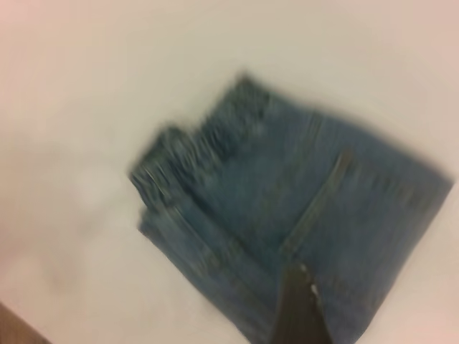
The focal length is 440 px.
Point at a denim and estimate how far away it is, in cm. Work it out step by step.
Location: (277, 184)
Edge pixels: (155, 142), (391, 285)
Apparent size = √((391 − 155)² + (285 − 142)²) = 276 px
Actual size ≈ 28.5 cm
Depth = focal length × actual size / apparent size = 440 × 28.5 / 276 = 45.4 cm
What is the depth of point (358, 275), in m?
0.448
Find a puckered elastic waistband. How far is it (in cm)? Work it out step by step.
Location: (177, 163)
Edge pixels: (138, 190), (265, 90)
Apparent size = √((265 − 138)² + (190 − 90)²) = 162 px
Actual size ≈ 17.2 cm
Depth = focal length × actual size / apparent size = 440 × 17.2 / 162 = 46.7 cm
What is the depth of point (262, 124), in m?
0.466
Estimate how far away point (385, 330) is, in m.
0.450
